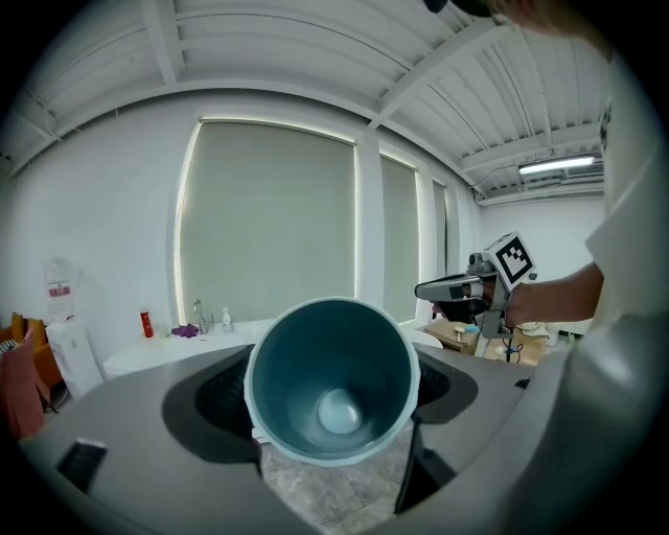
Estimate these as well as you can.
The distance between the lens and pixel column 358, row 140 is one hundred forty-five centimetres.
In this image, the depth of pixel column 217, row 254 is roughly one hundred six centimetres.
From pixel column 475, row 297 to pixel column 384, row 199 it is one hundred seventy-two centimetres.
Pixel column 479, row 268 appears at a camera distance of twenty-four centimetres.
Taking depth into account, pixel column 479, row 268 and pixel column 441, row 309 are eleven centimetres apart.
